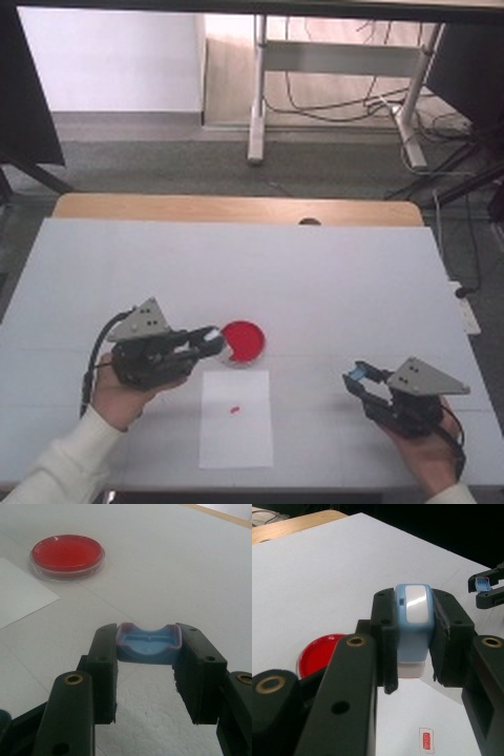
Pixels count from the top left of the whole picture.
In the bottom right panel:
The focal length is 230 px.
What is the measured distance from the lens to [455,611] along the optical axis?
3.51 inches

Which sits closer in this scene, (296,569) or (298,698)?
(298,698)

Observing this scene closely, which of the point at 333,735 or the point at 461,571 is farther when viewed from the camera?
the point at 461,571

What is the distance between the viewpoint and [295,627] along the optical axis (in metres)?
0.279

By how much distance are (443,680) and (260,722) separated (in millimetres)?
64

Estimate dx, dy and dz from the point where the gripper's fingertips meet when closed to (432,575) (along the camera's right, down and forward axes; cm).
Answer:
(8.6, -9.4, 30.3)

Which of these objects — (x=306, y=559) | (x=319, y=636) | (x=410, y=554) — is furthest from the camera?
(x=410, y=554)

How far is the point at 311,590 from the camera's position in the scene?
33.2 cm

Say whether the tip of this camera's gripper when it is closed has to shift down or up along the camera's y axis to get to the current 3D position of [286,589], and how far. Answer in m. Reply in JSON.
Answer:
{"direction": "up", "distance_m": 0.052}

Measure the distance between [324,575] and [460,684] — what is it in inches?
12.48

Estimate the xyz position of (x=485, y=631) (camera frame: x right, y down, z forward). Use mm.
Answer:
(157, 2, 320)

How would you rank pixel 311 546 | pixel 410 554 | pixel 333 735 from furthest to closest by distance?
1. pixel 410 554
2. pixel 311 546
3. pixel 333 735

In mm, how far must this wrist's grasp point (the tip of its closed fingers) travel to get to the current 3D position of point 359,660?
45

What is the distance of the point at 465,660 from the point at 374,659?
37 mm

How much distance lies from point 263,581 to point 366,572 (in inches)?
6.10

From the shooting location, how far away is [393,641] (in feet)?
0.271

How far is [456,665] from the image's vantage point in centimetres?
8.6

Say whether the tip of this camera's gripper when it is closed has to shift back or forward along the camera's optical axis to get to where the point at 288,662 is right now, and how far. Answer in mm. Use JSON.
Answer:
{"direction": "forward", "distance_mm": 136}

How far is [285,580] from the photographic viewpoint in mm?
340

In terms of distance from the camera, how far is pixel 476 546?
2.797 ft

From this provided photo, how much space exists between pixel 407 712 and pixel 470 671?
15.5 centimetres

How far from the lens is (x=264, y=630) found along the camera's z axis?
26.9 centimetres

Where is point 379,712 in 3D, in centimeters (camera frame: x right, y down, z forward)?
(0.2, 7.8, 21.5)

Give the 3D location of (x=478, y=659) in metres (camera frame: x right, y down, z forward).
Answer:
(0.032, 0.009, 0.070)

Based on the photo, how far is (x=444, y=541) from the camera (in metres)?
0.898

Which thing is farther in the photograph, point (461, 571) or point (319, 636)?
point (461, 571)

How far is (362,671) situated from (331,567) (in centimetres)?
34.5
